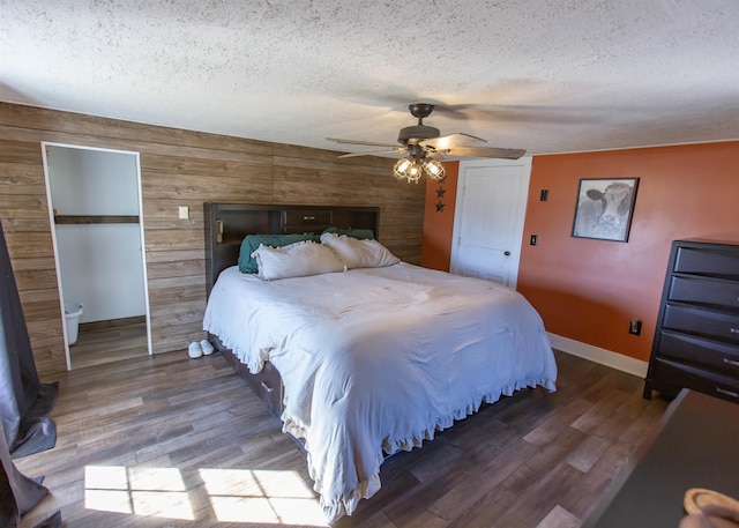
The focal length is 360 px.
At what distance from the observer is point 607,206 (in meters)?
3.43

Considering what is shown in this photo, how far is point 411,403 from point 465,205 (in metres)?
3.36

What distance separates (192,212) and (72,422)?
73.0 inches

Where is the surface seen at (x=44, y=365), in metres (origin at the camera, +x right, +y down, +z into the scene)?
(-2.62, 0.82, 2.88)

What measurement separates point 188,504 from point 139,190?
2.49 m

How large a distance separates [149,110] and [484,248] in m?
3.78

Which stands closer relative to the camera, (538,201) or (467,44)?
(467,44)

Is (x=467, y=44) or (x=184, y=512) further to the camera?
(x=184, y=512)

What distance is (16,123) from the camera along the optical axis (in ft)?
8.36

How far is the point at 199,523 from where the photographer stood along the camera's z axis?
1.68 metres

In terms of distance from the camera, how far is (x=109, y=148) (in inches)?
115

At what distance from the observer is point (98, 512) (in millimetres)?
1716

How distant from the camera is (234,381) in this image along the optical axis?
2971mm

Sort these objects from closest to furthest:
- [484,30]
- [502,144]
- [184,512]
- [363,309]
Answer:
[484,30] < [184,512] < [363,309] < [502,144]

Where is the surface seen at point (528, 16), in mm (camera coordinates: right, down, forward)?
(494, -768, 1110)

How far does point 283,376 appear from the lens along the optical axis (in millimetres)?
2102

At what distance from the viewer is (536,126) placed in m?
2.56

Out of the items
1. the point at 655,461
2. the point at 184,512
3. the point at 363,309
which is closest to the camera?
the point at 655,461

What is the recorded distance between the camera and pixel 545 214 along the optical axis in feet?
12.9

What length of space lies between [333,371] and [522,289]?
124 inches

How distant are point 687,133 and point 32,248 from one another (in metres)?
4.94

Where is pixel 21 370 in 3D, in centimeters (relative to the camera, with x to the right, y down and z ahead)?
(-242, 74, 249)

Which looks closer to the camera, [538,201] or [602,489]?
[602,489]
